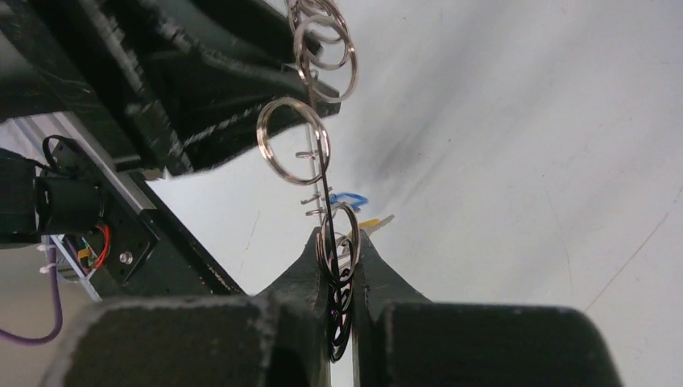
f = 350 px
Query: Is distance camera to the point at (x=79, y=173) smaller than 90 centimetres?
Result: yes
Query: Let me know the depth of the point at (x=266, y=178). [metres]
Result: 0.35 metres
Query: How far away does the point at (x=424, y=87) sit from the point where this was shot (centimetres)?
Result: 30 centimetres
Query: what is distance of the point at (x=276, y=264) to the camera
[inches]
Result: 13 inches
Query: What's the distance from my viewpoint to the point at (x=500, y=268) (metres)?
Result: 0.27 metres
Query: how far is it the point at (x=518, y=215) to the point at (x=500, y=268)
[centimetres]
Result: 4 centimetres
